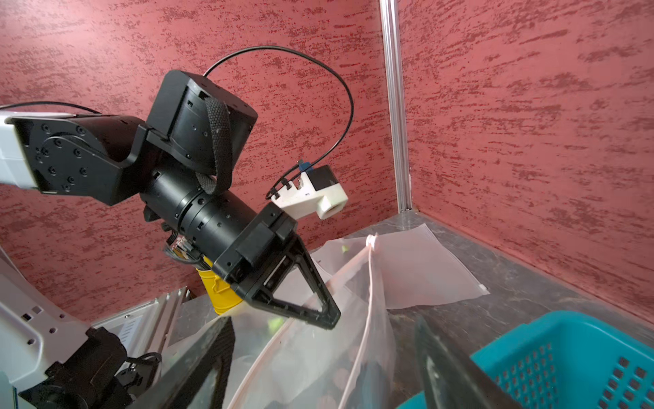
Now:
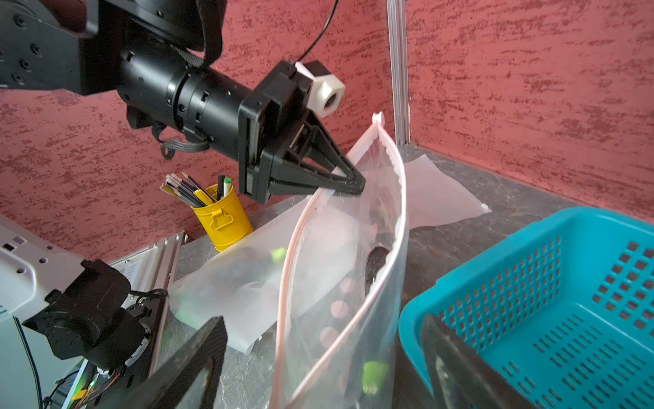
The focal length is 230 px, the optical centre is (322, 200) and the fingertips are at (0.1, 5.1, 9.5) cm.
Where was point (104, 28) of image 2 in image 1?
[142, 156]
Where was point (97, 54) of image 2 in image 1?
[130, 178]
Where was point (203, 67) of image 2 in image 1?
[214, 193]
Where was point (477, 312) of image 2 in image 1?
out of view
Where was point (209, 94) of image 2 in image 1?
[213, 214]
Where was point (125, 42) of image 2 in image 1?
[157, 162]
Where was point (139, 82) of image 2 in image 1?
[158, 195]
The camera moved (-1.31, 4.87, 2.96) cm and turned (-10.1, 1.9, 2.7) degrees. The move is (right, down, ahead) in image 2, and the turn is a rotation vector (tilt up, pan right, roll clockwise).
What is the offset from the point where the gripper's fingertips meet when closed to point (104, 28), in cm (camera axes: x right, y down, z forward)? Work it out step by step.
In image 1: (142, 156)
Lens distortion: small
With the camera's turn undone = (142, 156) rotated by (10.1, -1.9, -2.7) degrees = (117, 120)
Shift in y = 120 - 28 = 92 px
Pixels from centre = 120 - 200 = -80 px
Depth = (focal length · move down - pixels from centre · move ahead) / shift = (230 · 4.87 - (-80) · 2.96) / 92 = (1120.1 - (-236.8)) / 92 = 1356.9 / 92 = 14.7 cm
Right of the camera ≈ -14.1 cm
Down from the camera ≈ -10.3 cm
Offset = (right, down, depth) - fingertips = (-14.1, -10.3, 14.7) - (0.1, 5.1, 9.5) = (-14.2, -15.4, 5.2) cm
Between the fingers? no
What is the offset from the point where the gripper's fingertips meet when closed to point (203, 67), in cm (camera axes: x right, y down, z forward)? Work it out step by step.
In image 1: (214, 193)
Lens distortion: small, but non-square pixels can throw off triangulation
Depth by eye ≈ 17.5 cm
Right of the camera ≈ -9.1 cm
Down from the camera ≈ -9.4 cm
Offset = (right, down, depth) - fingertips = (-9.1, -9.4, 17.5) - (0.1, 5.1, 9.5) = (-9.2, -14.5, 8.0) cm
Between the fingers? no
